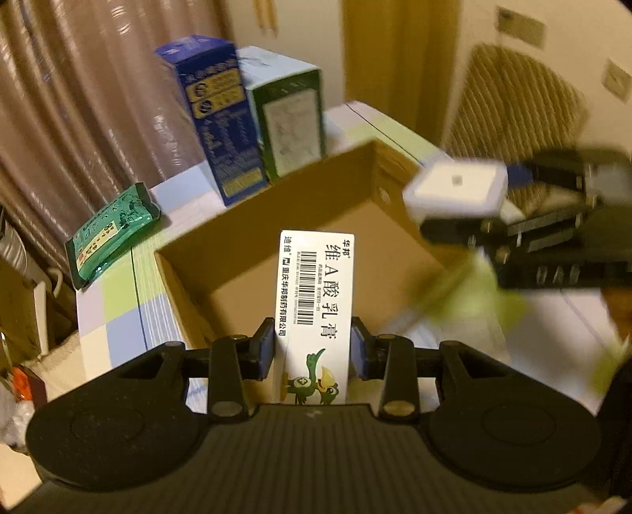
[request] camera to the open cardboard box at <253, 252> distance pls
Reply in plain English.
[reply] Roughly 406 mm from the viewpoint.
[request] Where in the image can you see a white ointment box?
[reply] <318, 301>
